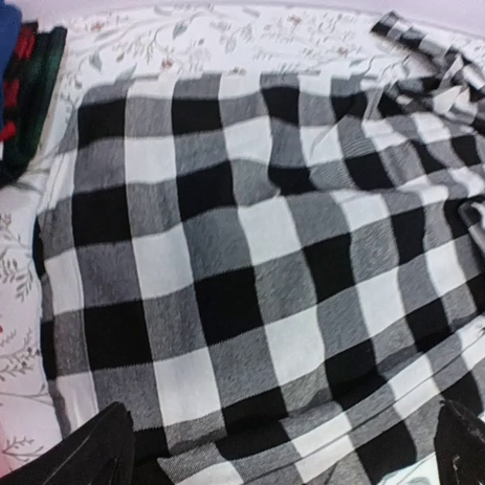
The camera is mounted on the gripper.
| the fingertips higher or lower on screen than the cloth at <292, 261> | lower |
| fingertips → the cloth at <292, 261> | 14.7 cm |
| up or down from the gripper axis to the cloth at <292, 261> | down |
